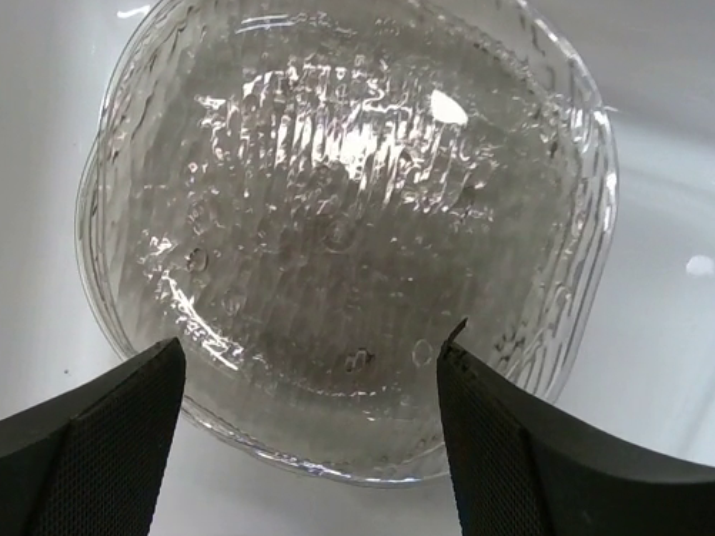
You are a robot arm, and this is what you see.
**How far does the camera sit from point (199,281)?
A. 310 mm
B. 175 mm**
B

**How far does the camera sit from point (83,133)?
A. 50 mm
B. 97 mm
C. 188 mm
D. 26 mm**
C

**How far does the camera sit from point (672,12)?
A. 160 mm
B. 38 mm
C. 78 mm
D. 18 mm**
A

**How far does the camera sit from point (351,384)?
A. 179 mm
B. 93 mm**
A

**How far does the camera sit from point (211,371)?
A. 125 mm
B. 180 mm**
B

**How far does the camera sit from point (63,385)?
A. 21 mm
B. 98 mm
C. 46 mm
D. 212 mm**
D

